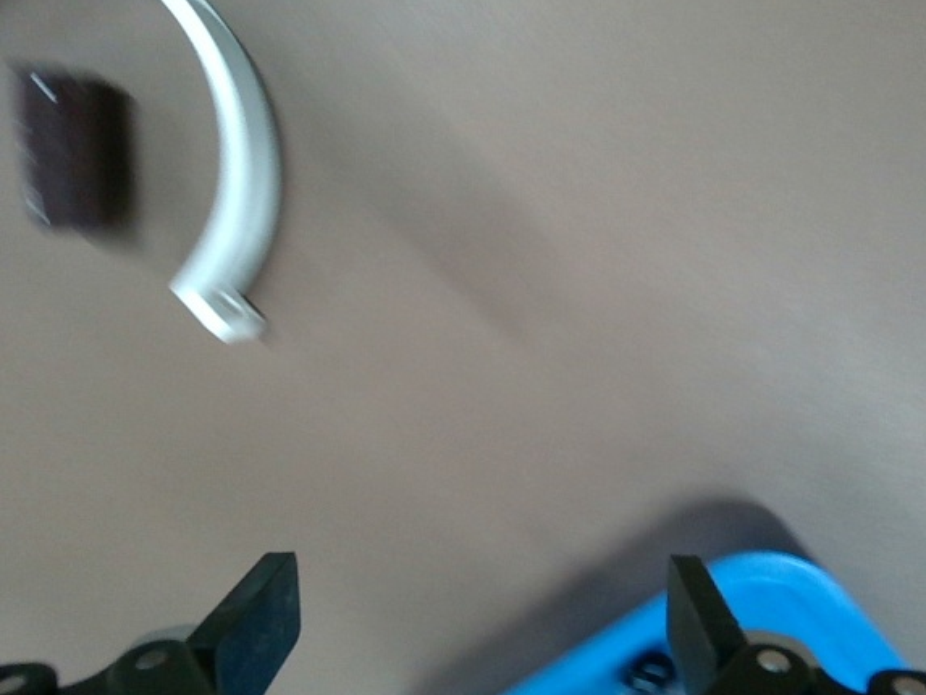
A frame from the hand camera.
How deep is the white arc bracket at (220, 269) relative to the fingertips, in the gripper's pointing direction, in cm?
~9.9 centimeters
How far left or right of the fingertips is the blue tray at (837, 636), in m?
right 0.150 meters
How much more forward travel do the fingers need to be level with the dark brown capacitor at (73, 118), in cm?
~9.1 centimeters
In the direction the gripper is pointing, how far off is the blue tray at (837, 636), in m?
~0.106 meters
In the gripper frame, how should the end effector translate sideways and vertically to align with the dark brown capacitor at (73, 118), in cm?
left 16.5 centimeters, then up 14.6 centimeters
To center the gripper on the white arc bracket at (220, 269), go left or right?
left
